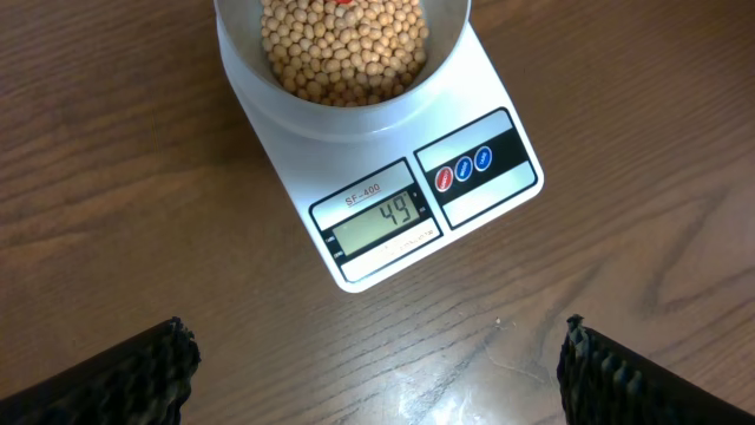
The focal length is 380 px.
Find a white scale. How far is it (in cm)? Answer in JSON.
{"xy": [394, 194], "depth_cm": 23.7}
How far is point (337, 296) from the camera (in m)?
0.250
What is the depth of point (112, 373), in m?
0.070
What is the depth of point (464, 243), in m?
0.260
